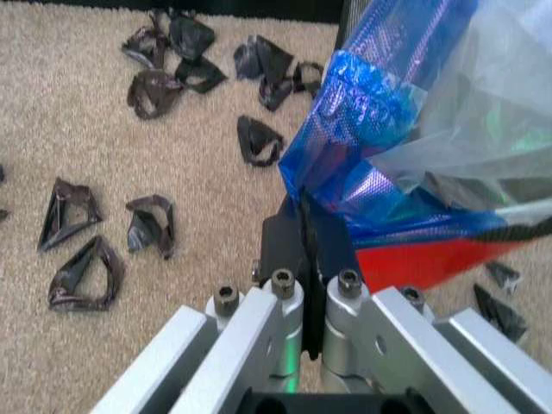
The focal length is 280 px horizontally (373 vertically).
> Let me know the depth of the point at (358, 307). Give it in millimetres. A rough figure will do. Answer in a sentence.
Relative to the camera, the point at (358, 307) sits at a depth of 84 millimeters.
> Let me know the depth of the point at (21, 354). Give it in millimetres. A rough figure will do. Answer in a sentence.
Relative to the camera, the point at (21, 354) sits at a depth of 250 millimeters.
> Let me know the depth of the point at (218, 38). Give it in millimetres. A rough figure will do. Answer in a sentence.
Relative to the camera, the point at (218, 38) sits at a depth of 425 millimeters.
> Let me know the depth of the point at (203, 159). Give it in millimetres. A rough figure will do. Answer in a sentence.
Relative to the camera, the point at (203, 159) sits at a depth of 351 millimeters.
